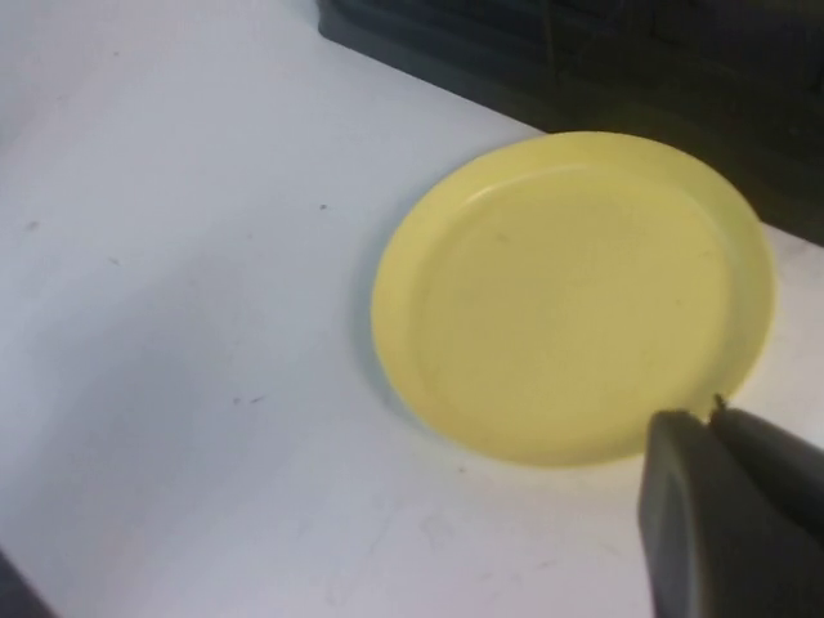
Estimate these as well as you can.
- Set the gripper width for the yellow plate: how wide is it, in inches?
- The real width of the yellow plate is roughly 7.5 inches.
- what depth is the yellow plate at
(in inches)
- The depth at the yellow plate is 15.5 inches.
